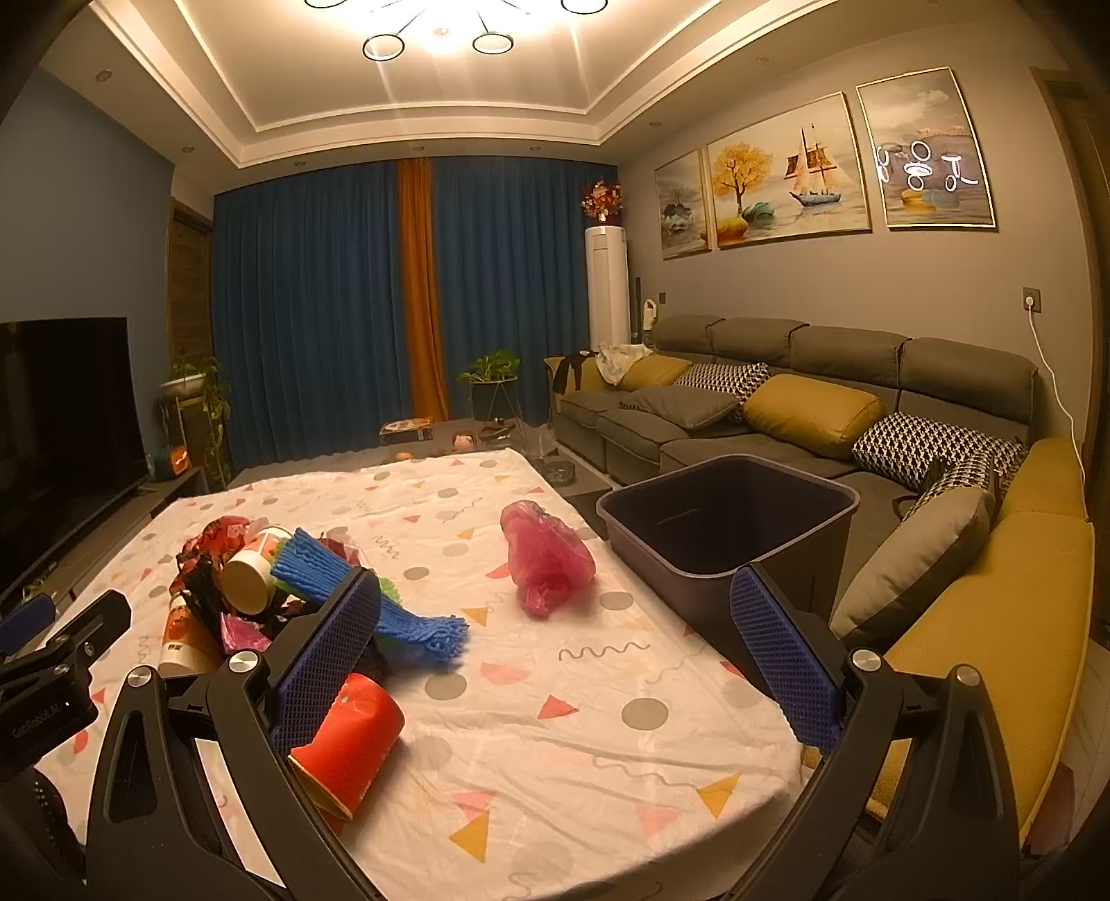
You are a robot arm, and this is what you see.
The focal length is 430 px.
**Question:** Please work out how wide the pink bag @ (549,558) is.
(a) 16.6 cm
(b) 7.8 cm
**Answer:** (b) 7.8 cm

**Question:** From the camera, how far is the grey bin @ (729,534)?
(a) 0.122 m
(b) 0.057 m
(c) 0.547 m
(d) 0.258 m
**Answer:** (c) 0.547 m

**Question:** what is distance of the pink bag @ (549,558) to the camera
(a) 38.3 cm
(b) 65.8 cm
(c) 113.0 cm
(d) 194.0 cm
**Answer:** (a) 38.3 cm

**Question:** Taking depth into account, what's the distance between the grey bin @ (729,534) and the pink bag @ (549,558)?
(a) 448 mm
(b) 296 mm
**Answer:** (b) 296 mm

